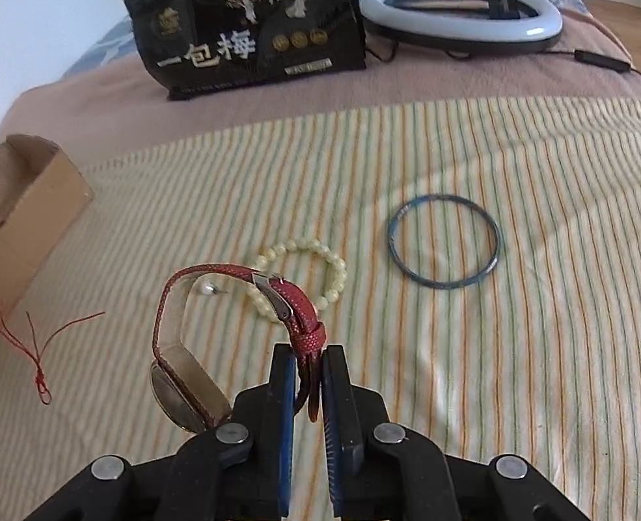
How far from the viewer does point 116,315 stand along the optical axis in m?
0.258

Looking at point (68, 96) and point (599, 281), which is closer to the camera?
point (599, 281)

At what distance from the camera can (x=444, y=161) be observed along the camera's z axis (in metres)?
0.274

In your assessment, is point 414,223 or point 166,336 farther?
point 414,223

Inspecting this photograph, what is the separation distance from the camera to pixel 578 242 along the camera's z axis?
21.8cm

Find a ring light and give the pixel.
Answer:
(461, 13)

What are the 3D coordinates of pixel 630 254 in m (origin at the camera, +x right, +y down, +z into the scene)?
(0.203, -0.002, 0.204)

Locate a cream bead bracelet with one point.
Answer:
[337,270]

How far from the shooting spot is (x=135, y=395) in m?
0.222

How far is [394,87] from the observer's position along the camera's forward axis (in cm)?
34.6

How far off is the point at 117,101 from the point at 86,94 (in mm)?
102

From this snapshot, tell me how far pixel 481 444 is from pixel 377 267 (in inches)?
4.71

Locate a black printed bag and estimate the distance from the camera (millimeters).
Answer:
[249,19], 340 millimeters

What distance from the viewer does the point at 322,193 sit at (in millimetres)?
281

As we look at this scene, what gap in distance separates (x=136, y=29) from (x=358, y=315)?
1.231 feet

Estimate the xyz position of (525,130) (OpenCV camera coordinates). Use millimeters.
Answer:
(164, -102, 277)

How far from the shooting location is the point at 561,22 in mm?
335

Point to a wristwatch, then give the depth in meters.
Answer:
(194, 378), 0.124 meters

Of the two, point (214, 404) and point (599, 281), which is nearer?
point (214, 404)

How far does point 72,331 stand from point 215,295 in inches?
4.84

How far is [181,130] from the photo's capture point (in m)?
0.374

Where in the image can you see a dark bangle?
(444, 241)
